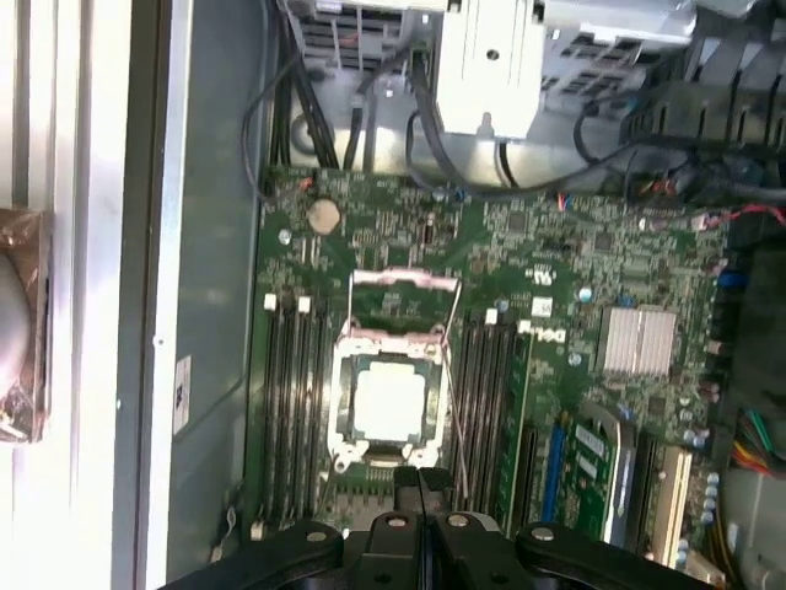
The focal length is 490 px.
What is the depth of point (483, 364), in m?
0.320
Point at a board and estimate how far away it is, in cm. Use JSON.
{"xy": [536, 263], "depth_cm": 31.9}
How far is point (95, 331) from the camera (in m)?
0.336
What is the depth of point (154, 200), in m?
0.158
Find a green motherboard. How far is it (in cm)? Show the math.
Position in the image: (571, 301)
Edge pixels: (252, 351), (700, 378)
Apparent size = √((700 - 252)² + (378 - 351)²) = 449 px
Actual size ≈ 30.4 cm
Depth = focal length × actual size / apparent size = 490 × 30.4 / 449 = 33.2 cm
